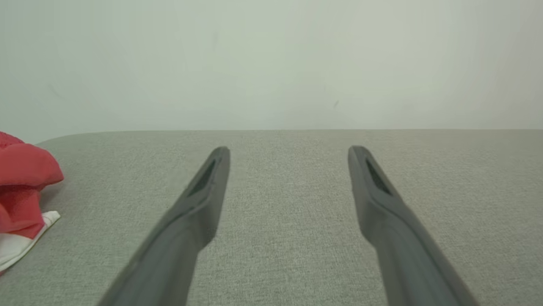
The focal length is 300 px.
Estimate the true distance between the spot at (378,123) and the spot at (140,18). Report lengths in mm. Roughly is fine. 536 mm
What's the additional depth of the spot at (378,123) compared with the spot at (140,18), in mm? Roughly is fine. 134 mm
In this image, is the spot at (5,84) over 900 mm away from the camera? no
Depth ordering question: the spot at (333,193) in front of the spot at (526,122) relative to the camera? yes
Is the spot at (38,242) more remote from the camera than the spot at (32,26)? no
